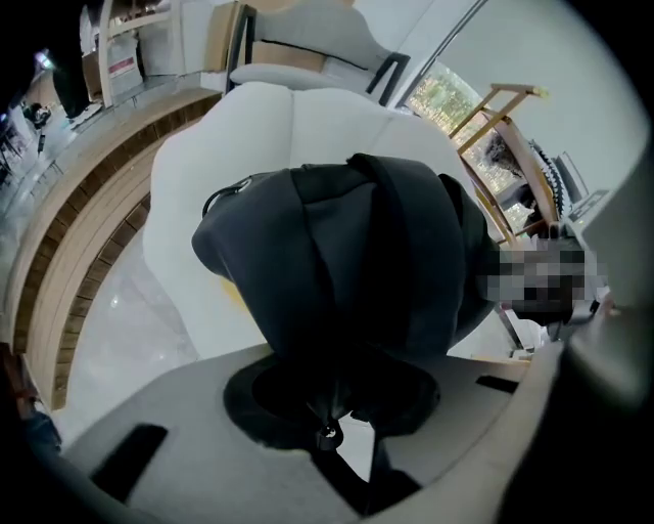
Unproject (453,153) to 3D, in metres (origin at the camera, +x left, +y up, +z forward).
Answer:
(-0.335, 0.287, 0.292)

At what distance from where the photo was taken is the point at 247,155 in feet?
0.91

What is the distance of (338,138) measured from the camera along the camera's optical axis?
31.9 centimetres

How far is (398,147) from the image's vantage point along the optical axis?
31.8 cm

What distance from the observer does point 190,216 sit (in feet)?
0.81

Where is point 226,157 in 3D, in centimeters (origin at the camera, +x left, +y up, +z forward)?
(21.3, 21.8, 25.4)

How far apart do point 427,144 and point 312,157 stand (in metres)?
0.30

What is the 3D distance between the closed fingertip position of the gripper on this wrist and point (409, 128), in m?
0.47

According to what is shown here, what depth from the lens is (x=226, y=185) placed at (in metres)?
0.27

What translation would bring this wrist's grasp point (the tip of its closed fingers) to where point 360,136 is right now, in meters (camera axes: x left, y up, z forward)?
(-0.072, 0.360, 0.206)

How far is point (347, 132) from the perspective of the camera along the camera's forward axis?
12.17 inches

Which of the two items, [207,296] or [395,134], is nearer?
[395,134]

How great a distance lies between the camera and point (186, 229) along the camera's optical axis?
25.4cm

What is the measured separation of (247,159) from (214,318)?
41.4 cm

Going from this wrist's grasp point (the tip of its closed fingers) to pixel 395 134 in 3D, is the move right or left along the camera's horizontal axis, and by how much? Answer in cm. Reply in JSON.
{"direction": "right", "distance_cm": 16.3}

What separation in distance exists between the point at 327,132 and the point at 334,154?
56 millimetres

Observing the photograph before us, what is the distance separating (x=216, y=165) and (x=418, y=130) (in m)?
0.48

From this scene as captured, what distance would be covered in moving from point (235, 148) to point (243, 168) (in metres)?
0.05

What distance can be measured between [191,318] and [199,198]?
32.3 cm

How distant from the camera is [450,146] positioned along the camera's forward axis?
0.946 ft

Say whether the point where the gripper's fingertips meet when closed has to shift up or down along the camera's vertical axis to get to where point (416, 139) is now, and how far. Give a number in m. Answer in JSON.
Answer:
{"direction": "up", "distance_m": 0.360}

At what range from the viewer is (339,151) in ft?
1.12

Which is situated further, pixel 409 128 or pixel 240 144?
pixel 409 128

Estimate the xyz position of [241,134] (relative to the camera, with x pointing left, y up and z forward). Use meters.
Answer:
(0.185, 0.272, 0.251)
